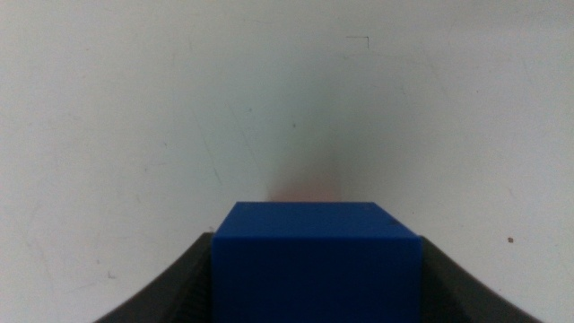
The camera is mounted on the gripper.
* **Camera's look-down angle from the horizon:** 84 degrees
